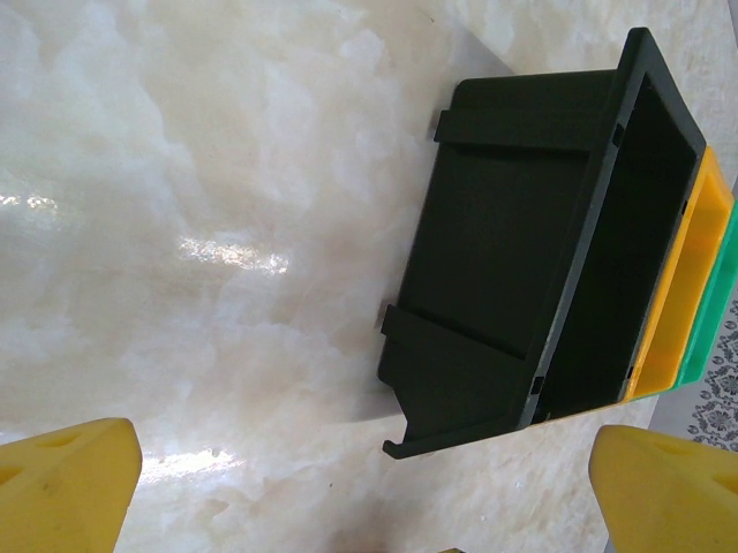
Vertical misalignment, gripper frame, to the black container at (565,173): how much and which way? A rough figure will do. 0.04m up
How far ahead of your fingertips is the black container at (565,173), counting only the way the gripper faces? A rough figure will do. 0.09m
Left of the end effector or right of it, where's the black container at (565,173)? right
